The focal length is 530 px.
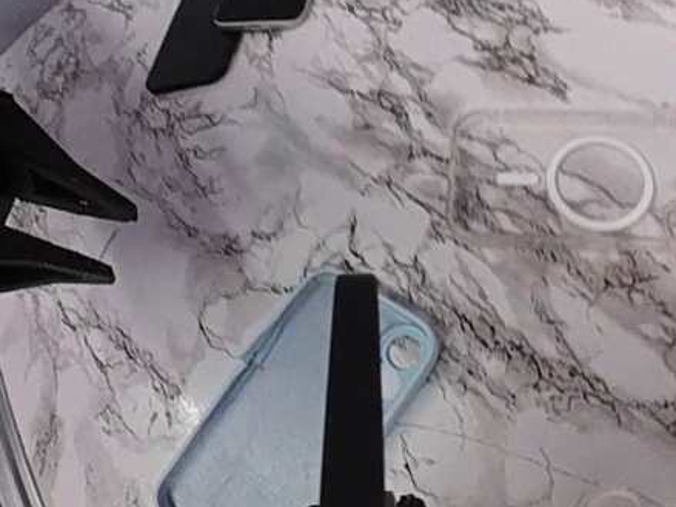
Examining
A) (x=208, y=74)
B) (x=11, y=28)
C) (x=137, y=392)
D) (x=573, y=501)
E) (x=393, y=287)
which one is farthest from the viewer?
(x=11, y=28)

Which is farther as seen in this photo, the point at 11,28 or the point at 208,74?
the point at 11,28

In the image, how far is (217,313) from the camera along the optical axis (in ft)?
0.91

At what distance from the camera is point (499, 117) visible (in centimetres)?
27.1

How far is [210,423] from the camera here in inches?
9.88

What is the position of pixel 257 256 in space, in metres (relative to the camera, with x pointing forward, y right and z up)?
(0.284, -0.043, -0.002)

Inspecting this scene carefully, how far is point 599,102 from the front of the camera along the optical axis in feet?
0.84

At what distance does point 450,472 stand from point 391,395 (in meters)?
0.04

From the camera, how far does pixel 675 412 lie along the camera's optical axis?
7.31 inches

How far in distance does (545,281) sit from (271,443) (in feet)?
0.48

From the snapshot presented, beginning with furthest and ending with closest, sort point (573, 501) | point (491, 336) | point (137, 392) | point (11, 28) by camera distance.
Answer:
1. point (11, 28)
2. point (137, 392)
3. point (491, 336)
4. point (573, 501)

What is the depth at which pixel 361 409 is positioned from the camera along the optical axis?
8.4 centimetres

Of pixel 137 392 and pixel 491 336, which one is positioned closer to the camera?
pixel 491 336

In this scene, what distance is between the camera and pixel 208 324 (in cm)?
27.6

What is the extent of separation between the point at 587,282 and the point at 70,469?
0.30 metres

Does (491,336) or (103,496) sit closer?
(491,336)

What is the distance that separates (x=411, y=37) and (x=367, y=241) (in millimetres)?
144

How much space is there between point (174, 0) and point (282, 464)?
402 mm

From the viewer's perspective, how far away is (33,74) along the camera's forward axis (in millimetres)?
474

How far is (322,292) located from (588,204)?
0.14m

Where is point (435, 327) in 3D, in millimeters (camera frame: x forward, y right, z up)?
(237, 44, -34)

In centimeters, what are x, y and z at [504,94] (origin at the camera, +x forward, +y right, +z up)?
(27.7, 9.2, 8.8)

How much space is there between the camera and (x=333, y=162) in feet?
0.96
